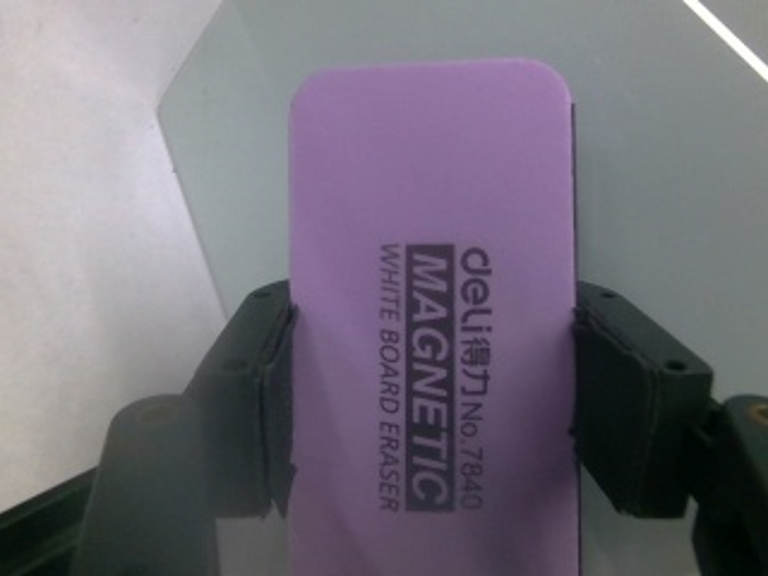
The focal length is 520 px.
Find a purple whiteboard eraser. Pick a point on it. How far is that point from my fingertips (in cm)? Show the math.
Where the fingertips would meet: at (422, 318), depth ~ 11.2 cm
Purple whiteboard eraser: at (433, 234), depth ~ 8.0 cm
Forward = object depth - fingertip depth = 8.0 - 11.2 = -3.2 cm
Right of the fingertips ~ -0.1 cm
Down from the fingertips ~ -1.5 cm
Distance = sqrt(forward**2 + right**2 + down**2) = sqrt((-3.2)**2 + (-0.1)**2 + (-1.5)**2) = 3.5 cm
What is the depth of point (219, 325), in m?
0.183
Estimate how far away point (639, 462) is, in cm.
6.7
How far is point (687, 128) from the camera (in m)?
0.097
